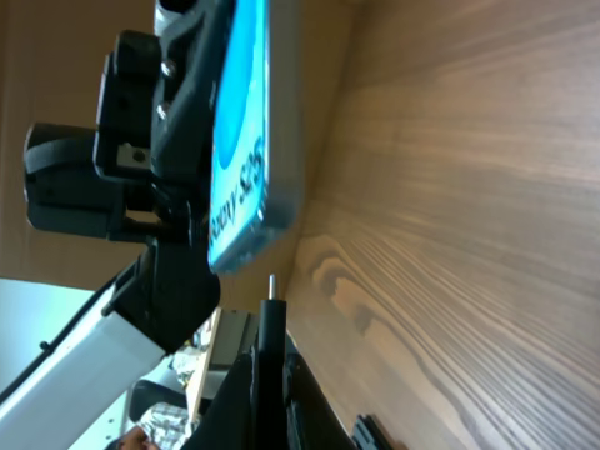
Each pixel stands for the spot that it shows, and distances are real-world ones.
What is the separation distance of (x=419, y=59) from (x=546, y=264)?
0.355 meters

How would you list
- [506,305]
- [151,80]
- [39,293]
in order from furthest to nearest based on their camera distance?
1. [39,293]
2. [506,305]
3. [151,80]

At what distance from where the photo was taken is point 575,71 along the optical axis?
37.2cm

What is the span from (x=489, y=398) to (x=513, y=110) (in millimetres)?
286

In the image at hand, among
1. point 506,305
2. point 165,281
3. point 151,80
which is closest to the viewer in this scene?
point 151,80

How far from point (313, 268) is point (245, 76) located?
722 mm

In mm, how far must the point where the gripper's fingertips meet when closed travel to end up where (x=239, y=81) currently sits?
74

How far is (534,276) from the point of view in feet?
1.233

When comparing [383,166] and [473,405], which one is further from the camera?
[383,166]

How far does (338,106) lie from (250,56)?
2.502ft

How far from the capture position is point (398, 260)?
565mm

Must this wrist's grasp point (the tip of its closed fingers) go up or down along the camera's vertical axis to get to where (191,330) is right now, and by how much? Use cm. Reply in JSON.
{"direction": "down", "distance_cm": 3.9}

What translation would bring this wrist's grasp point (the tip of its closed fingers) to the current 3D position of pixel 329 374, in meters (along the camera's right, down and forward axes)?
(0.055, 0.217, 0.591)

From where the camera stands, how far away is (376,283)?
23.61 inches

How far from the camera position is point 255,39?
90 millimetres

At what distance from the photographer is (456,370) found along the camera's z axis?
1.439 ft

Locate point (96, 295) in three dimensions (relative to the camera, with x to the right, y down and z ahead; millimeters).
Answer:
(-153, 53, 294)

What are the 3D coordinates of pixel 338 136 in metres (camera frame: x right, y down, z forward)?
(0.073, -0.173, 0.801)

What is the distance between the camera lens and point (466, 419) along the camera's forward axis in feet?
1.369

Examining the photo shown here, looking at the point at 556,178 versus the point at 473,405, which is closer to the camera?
the point at 556,178

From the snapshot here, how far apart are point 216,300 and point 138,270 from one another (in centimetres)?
6.3

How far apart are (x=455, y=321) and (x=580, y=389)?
0.136 meters

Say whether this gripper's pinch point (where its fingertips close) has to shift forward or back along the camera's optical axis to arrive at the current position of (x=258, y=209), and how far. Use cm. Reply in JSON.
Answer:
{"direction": "back", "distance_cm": 1.9}

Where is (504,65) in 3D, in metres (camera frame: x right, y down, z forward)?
(0.218, -0.171, 0.447)

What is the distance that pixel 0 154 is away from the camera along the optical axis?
28.49 inches

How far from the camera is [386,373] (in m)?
0.546

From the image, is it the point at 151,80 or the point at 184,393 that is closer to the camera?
the point at 151,80
